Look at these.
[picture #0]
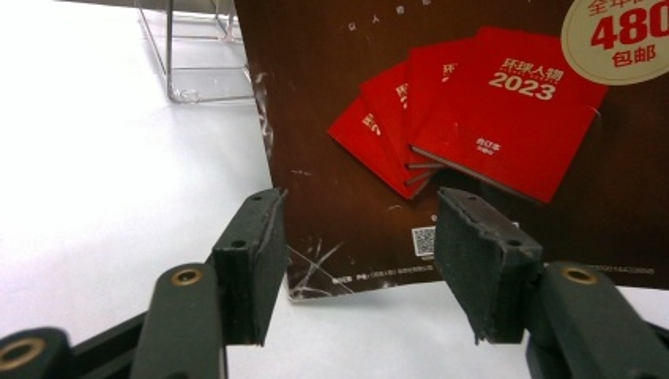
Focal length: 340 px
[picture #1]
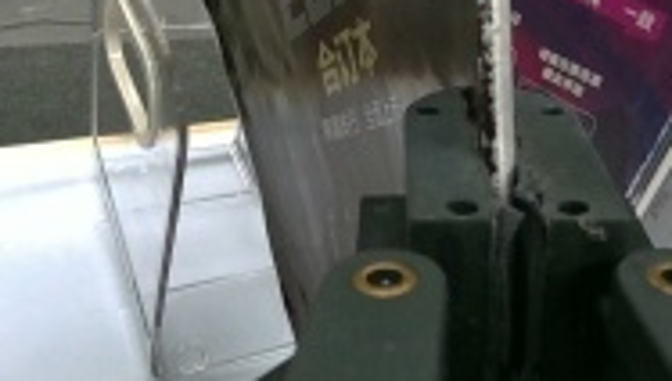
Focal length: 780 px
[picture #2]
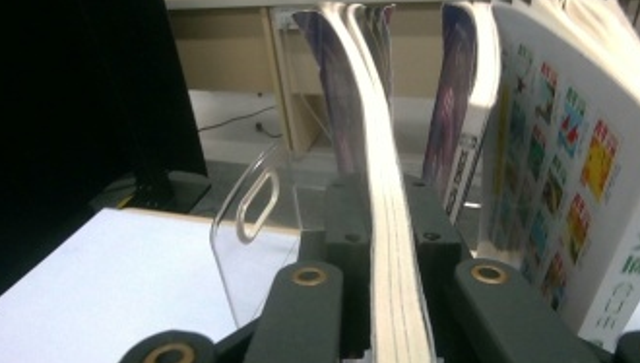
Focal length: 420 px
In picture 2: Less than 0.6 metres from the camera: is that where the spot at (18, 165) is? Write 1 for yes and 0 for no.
0

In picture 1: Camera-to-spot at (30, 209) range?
0.41 metres.

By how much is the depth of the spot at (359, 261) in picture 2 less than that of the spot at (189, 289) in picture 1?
0.30 metres.

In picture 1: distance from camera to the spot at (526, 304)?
0.08 metres.

